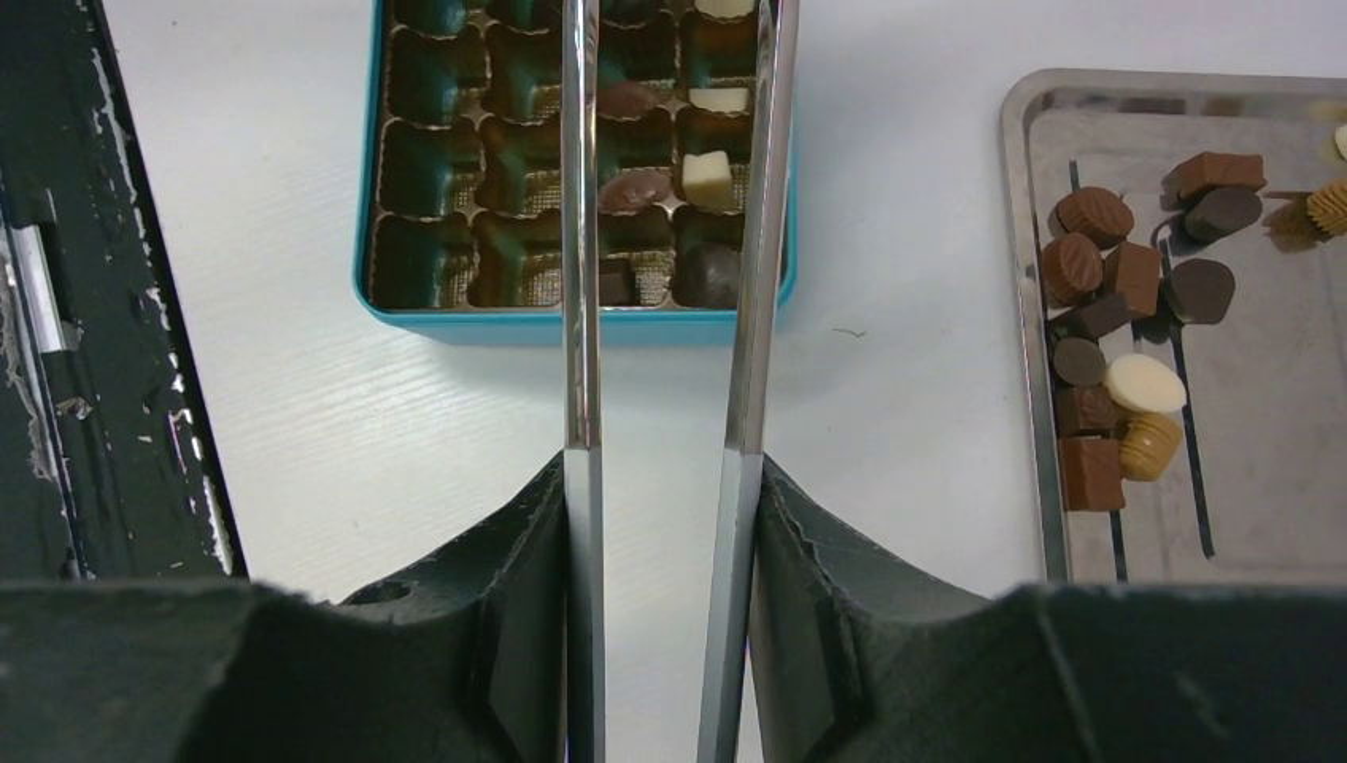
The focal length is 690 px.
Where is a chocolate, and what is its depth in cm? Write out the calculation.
Pixel: (1200, 285)
Endpoints: (1163, 291), (1235, 291)
Apparent span = 1235 − 1163 = 72 px
Physical span ≈ 3.4 cm
Depth = focal length × physical span / apparent span = 690 × 3.4 / 72 = 32.6 cm
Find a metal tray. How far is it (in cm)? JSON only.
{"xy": [1236, 520], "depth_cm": 33.2}
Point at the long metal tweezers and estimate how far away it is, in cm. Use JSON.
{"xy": [726, 692], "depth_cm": 11.8}
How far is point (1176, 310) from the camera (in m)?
0.34
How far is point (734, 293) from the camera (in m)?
0.31
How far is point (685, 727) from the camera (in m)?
0.30
